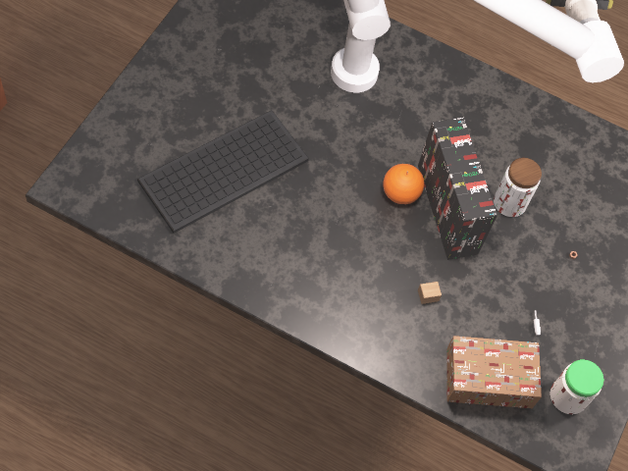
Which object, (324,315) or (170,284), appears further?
(170,284)

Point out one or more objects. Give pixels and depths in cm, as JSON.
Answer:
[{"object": "keyboard", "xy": [222, 171], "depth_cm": 207.5}, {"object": "block", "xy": [429, 292], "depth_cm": 198.2}]

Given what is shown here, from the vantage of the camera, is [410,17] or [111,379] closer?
[111,379]

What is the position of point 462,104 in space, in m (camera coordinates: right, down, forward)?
(0.300, -0.264, 2.215)

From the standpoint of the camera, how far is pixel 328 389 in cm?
256.7

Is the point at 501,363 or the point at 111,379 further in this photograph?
the point at 111,379

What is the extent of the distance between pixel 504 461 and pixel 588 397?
71.3 cm

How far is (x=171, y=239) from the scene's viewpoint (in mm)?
2017

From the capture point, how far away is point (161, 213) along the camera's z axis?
6.649 feet

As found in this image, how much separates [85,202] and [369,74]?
24.08 inches

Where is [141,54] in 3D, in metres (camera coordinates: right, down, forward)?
(-0.345, -0.363, 2.203)

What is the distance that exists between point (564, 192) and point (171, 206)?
76.0cm

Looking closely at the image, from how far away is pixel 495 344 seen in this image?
75.17 inches

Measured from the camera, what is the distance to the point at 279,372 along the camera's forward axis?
2576mm

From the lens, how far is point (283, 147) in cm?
211.0

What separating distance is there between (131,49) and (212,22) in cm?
76.8

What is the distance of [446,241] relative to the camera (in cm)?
203.3

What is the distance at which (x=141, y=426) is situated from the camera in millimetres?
2487
